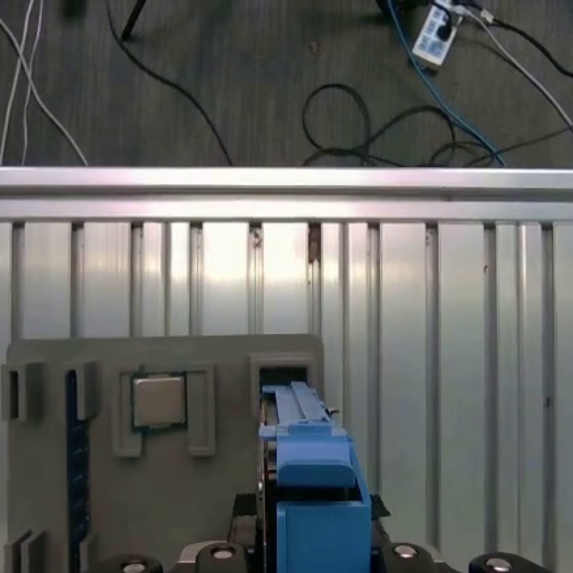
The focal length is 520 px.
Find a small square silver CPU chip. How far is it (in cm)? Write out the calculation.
Position in the image: (158, 398)
Edges: (159, 375), (159, 427)
Apparent span = 427 − 375 = 52 px
True span ≈ 3.3 cm
Depth = focal length × true span ÷ apparent span = 520 × 3.3 ÷ 52 = 33.0 cm
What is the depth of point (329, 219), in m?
0.35
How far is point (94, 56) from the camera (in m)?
1.20
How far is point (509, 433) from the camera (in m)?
0.35
